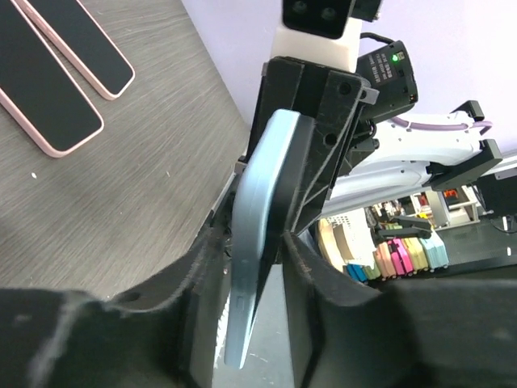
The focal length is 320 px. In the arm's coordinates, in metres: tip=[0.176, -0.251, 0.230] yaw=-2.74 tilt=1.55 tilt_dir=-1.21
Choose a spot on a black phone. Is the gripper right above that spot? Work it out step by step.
Black phone: pixel (290, 174)
Spot straight below the gripper: (4, 310)
Gap right in the image ≈ -0.026 m, ignoring height (the point only appears right of the landing spot because of the viewpoint)
Gap up in the image ≈ 0.003 m
Image right, in the arm's axes = (cos(yaw), sin(yaw)) = (cos(-2.74), sin(-2.74)) = (-0.920, -0.391)
Image up, in the arm's axes = (-sin(yaw), cos(yaw)) = (0.391, -0.920)
Move = gap right * image right + gap up * image up = -0.026 * (-0.920, -0.391) + 0.003 * (0.391, -0.920) = (0.025, 0.007) m
New position = tip + move = (0.176, -0.251) + (0.025, 0.007) = (0.201, -0.244) m
Length of the move = sqrt(0.025^2 + 0.007^2) = 0.026 m
Lined up (within 0.02 m)? 0.026 >= 0.02, so no
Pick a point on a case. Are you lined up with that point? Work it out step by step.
Case: pixel (260, 210)
Spot straight below the gripper: (4, 310)
Gap right in the image ≈ -0.031 m, ignoring height (the point only appears right of the landing spot because of the viewpoint)
Gap up in the image ≈ -0.013 m, ignoring height (the point only appears above the landing spot because of the viewpoint)
Image right, in the arm's axes = (cos(yaw), sin(yaw)) = (cos(-2.74), sin(-2.74)) = (-0.920, -0.391)
Image up, in the arm's axes = (-sin(yaw), cos(yaw)) = (0.391, -0.920)
Move = gap right * image right + gap up * image up = -0.031 * (-0.920, -0.391) + (-0.013) * (0.391, -0.920) = (0.023, 0.024) m
New position = tip + move = (0.176, -0.251) + (0.023, 0.024) = (0.199, -0.227) m
Length of the move = sqrt(0.023^2 + 0.024^2) = 0.033 m
Lined up (within 0.02 m)? 0.033 >= 0.02, so no
